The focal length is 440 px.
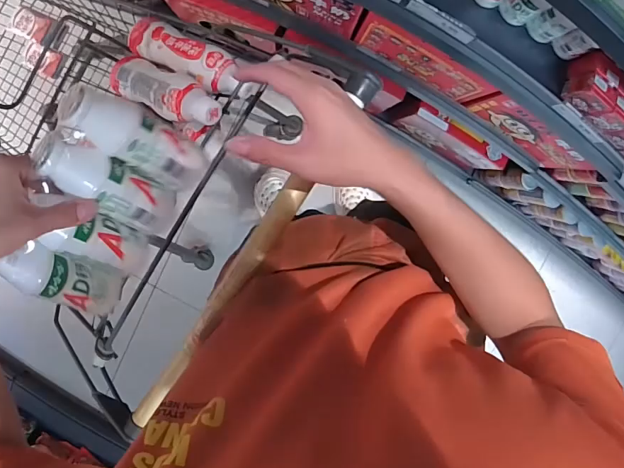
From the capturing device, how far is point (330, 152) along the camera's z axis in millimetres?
330

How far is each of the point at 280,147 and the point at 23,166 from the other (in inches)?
8.01

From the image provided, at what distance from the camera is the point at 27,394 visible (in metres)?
1.320

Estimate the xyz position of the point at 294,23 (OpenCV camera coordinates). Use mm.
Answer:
(-20, -447, 858)

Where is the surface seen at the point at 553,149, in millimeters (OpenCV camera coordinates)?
(508, -170, 794)

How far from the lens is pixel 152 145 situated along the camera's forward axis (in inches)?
13.53

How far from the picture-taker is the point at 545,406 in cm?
24.1

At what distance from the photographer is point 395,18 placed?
2.037 ft

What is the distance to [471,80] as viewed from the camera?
71.6 cm

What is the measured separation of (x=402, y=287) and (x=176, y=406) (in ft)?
0.774

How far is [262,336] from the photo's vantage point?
1.195 ft

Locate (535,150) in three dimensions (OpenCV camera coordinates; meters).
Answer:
(0.496, -0.178, 0.857)

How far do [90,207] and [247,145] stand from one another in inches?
5.49

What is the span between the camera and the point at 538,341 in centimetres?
35.5

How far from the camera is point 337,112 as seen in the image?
325 millimetres
